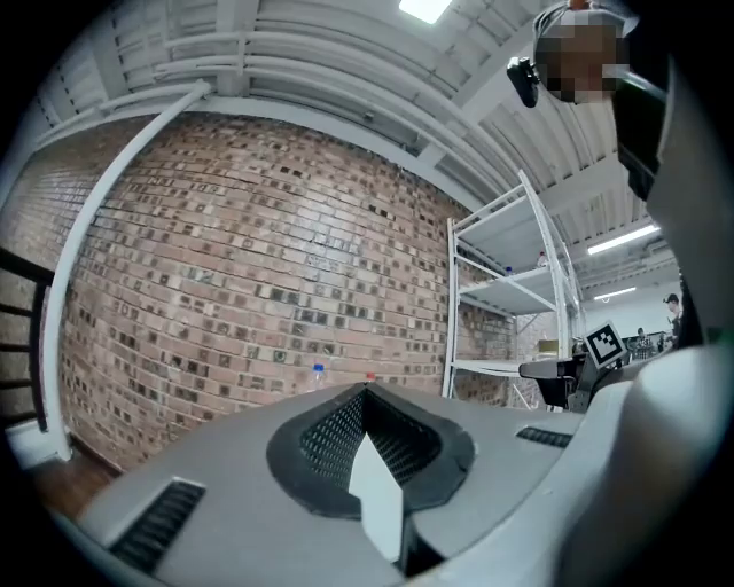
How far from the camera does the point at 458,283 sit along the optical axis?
1144 millimetres

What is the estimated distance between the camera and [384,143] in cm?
118.0

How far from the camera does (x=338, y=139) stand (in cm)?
100.7

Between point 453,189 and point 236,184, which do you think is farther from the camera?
point 453,189

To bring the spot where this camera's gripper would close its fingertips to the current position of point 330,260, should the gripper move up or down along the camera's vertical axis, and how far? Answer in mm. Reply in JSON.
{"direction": "up", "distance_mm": 195}

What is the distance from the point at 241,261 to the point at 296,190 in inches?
18.41

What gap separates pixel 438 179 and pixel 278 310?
1630 mm

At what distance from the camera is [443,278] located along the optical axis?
1.09 metres

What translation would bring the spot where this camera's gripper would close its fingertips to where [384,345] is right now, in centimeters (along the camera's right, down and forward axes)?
(7.9, 21.8, 71.7)

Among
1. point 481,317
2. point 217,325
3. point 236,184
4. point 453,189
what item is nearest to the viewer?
point 217,325

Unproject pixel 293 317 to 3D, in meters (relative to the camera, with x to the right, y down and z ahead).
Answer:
(-0.310, 0.112, 0.692)

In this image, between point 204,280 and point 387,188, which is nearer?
point 204,280

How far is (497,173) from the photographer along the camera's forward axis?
1165 millimetres

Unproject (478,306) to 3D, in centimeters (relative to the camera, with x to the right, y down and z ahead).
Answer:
(81.6, 11.9, 114.1)

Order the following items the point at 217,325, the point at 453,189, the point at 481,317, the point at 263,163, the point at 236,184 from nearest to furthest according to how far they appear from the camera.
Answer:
the point at 217,325
the point at 236,184
the point at 263,163
the point at 481,317
the point at 453,189

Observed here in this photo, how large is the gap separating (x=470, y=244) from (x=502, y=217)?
0.36 m

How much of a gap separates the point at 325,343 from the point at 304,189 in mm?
794

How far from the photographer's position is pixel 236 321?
598 mm

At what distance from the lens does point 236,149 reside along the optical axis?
2.329 feet

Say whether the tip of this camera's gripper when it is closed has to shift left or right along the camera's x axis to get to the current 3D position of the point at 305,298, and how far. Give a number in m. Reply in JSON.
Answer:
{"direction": "left", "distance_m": 0.274}

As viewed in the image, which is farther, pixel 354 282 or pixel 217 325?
pixel 354 282

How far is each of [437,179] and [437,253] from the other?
2.607ft

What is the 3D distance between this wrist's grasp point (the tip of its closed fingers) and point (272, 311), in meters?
0.68

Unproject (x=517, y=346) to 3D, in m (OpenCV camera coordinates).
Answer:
(1.427, 0.535, 1.300)

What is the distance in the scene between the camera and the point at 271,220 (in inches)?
28.81

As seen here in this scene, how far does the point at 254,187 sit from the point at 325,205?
389 mm

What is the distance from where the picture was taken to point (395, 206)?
1.05 m
